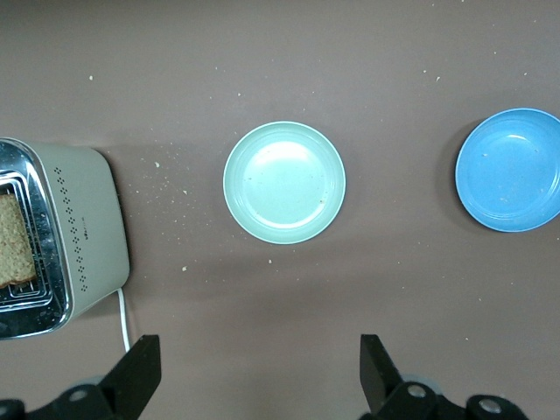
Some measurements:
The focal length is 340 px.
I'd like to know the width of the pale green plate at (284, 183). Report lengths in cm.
20.0 cm

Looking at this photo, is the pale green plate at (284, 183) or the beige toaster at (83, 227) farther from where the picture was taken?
The pale green plate

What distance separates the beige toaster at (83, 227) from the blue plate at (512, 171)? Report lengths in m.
0.666 m

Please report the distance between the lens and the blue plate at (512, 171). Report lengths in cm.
55.8 cm

